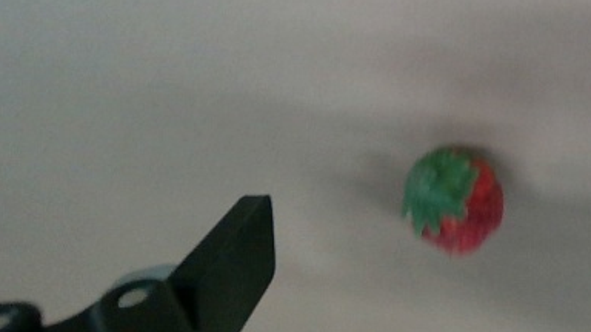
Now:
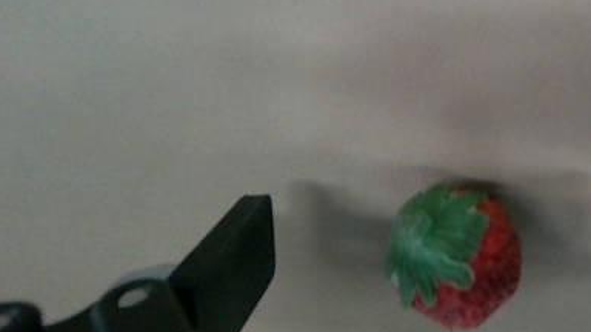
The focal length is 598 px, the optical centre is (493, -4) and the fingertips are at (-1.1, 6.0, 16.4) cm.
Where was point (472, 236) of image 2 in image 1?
[466, 184]
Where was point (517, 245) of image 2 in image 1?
[501, 192]
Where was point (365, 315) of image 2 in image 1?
[382, 243]
